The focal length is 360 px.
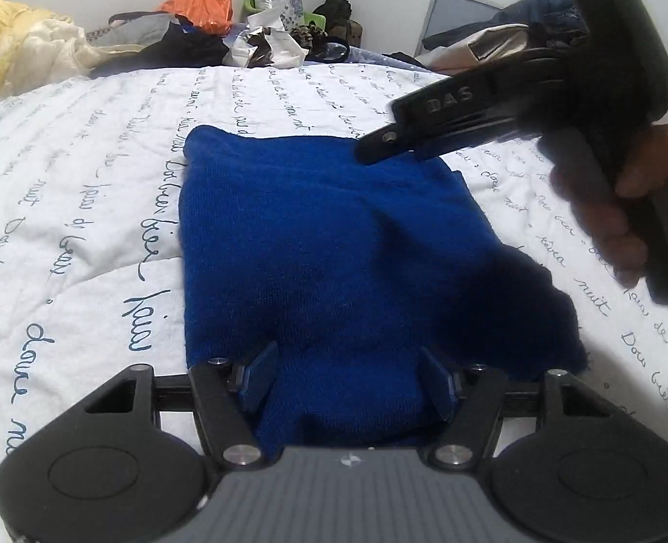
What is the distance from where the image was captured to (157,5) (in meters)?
1.484

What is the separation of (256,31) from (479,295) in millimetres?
789

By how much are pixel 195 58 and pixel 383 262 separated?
67.4cm

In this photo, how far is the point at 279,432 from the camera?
0.414ft

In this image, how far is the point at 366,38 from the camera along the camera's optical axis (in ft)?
7.806

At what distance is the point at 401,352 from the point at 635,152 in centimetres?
13.8

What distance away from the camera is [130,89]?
436mm

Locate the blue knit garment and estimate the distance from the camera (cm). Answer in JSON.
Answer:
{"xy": [334, 251], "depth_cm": 19.0}

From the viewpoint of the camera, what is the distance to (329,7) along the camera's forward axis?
222.2 centimetres

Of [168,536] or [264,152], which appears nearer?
[168,536]

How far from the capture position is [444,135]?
0.486 feet

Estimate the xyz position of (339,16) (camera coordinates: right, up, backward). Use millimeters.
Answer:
(25, 1944, -2256)

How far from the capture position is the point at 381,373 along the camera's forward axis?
0.151m

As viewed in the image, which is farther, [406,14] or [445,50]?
[406,14]

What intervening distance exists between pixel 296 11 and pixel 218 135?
2371 millimetres

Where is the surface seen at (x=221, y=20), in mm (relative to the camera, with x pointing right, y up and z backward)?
(-450, 972, -1109)

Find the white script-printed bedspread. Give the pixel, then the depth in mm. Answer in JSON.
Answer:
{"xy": [78, 212], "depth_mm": 216}

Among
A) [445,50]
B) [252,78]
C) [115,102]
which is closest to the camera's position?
[115,102]

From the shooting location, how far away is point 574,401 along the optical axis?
75mm
